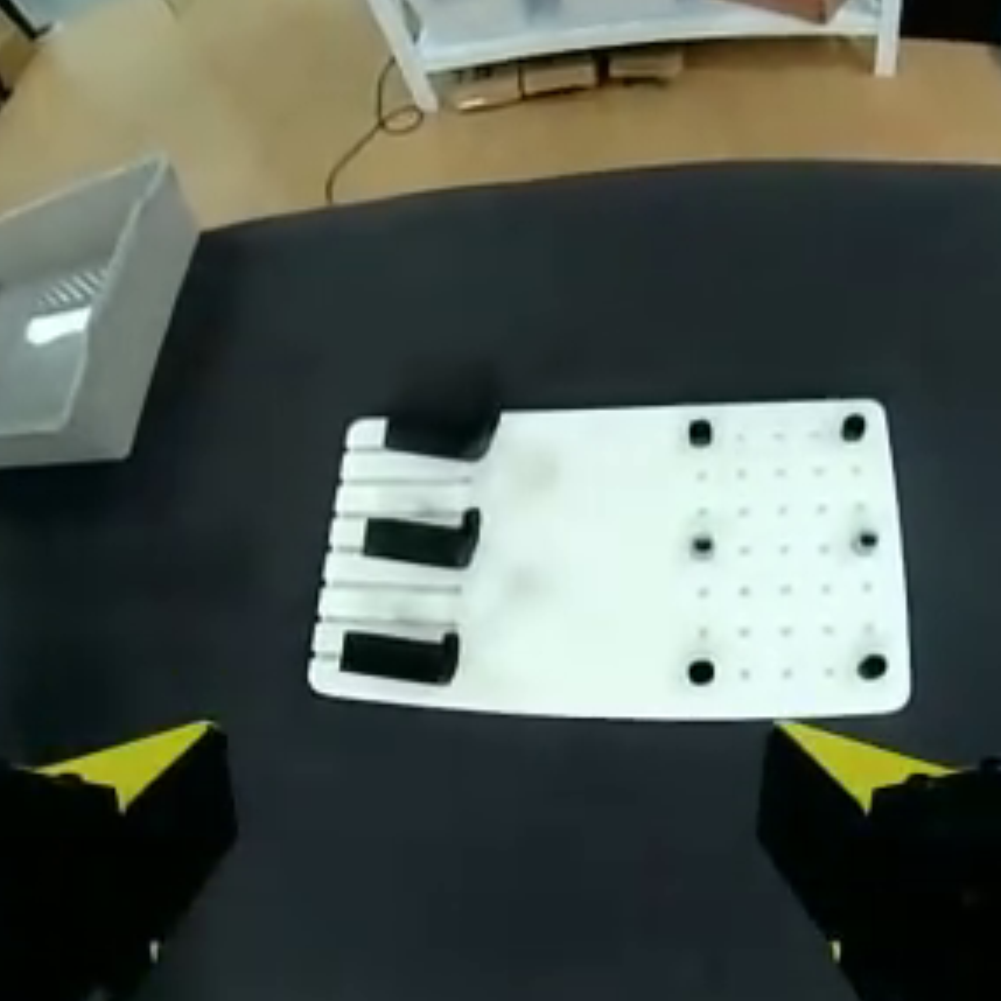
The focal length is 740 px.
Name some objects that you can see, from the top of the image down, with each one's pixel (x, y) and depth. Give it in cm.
1. cardboard box: [656, 64], 154.0 cm
2. cardboard box: [579, 71], 159.2 cm
3. white pegboard: [736, 561], 34.1 cm

